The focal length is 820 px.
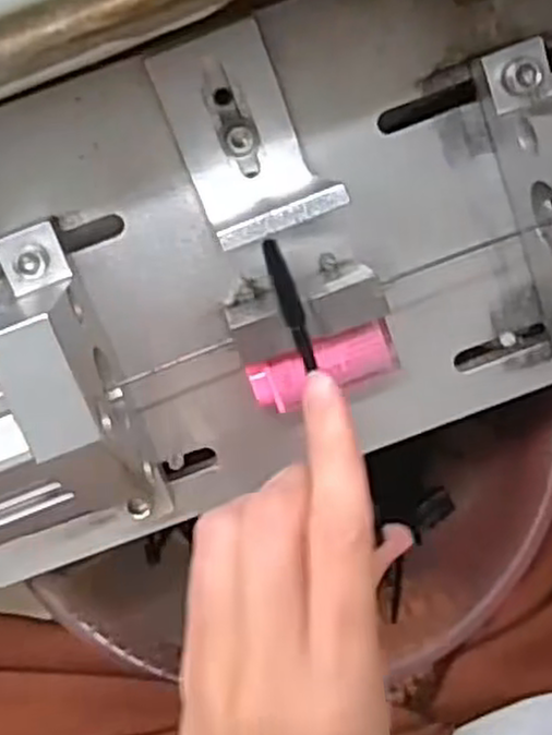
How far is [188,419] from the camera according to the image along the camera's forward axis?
0.967ft

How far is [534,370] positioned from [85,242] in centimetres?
16.5

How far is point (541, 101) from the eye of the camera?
10.31 inches

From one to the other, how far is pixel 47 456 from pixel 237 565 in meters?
0.059

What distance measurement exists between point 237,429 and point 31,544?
85mm

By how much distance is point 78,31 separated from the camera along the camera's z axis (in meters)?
0.182

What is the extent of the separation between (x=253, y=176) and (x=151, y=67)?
0.157 ft

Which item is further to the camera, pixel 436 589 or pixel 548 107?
pixel 436 589

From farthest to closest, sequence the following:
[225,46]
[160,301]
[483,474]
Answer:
[483,474] > [160,301] > [225,46]

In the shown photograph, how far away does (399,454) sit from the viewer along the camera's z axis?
60.6 centimetres

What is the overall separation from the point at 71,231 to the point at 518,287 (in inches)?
6.16

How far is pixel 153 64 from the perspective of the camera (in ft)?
0.828

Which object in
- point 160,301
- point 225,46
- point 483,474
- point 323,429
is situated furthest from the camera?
point 483,474

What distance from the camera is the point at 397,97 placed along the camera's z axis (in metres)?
0.270

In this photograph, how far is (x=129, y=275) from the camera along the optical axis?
0.906ft

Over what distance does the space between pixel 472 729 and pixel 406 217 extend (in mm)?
262

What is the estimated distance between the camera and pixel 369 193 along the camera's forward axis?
27.9cm

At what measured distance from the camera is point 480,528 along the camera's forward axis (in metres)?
0.561

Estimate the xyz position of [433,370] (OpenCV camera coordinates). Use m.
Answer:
(0.056, 0.000, 0.298)

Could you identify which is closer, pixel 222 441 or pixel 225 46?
pixel 225 46

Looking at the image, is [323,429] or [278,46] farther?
[278,46]

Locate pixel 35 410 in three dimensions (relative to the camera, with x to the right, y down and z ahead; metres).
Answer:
(-0.064, 0.011, 0.216)

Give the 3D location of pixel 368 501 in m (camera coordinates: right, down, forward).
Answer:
(0.024, 0.035, 0.223)
